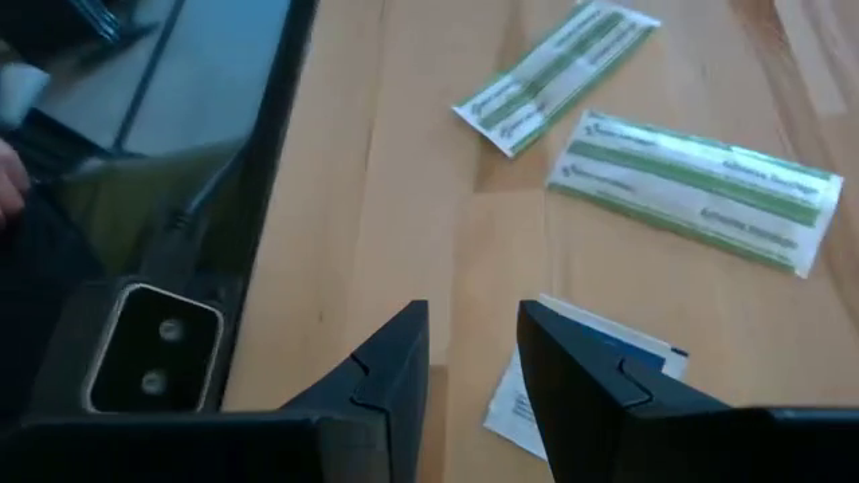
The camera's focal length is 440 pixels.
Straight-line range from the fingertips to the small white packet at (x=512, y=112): 0.113 metres.
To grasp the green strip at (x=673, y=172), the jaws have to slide right.
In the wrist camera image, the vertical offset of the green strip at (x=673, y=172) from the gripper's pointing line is 0.024 metres up.
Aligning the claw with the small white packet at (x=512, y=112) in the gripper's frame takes 0.021 metres right and 0.042 metres up.
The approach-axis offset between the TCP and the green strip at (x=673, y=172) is 0.062 metres.
